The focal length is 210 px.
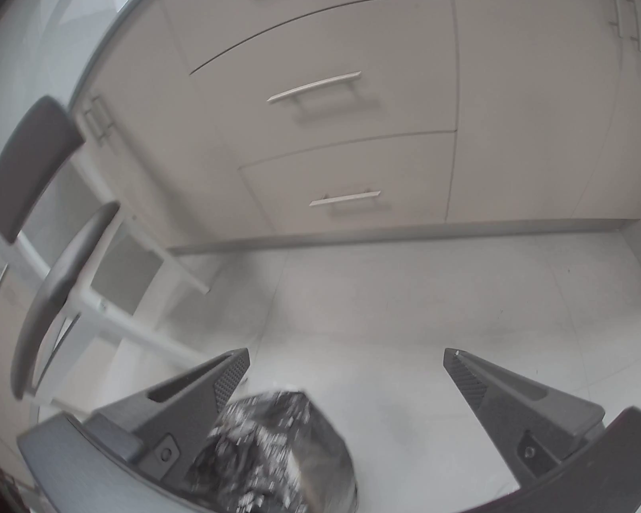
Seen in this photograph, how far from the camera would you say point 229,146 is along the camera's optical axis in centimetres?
39.5

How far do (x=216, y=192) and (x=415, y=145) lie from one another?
0.488 m

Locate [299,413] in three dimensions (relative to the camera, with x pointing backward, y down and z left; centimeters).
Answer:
(-19.6, 17.5, 2.7)

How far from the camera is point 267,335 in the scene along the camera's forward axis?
52.7 centimetres

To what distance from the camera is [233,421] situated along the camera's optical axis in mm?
183

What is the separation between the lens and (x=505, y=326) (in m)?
0.338

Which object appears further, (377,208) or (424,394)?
(377,208)

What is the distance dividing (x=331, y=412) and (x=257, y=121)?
0.596 meters

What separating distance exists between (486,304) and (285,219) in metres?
0.551

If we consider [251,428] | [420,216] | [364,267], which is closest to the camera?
[251,428]

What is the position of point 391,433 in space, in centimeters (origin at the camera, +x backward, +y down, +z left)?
(-30.1, 33.8, -12.5)

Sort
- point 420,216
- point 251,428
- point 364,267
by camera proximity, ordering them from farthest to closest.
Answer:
point 364,267 > point 420,216 > point 251,428

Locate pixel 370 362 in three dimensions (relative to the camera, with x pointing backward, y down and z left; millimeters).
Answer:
(-406, 229, -103)

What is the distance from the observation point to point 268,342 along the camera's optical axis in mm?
513

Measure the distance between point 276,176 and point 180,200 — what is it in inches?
13.71

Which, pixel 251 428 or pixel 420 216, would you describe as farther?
pixel 420 216

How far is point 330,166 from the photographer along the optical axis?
39.6 cm

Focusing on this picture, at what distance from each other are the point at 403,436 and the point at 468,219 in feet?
1.608

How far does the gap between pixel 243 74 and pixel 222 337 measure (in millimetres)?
640

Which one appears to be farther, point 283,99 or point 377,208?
point 377,208

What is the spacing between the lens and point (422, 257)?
0.530 m

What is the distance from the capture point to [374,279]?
1.761 feet

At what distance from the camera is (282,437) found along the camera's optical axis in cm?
16.5
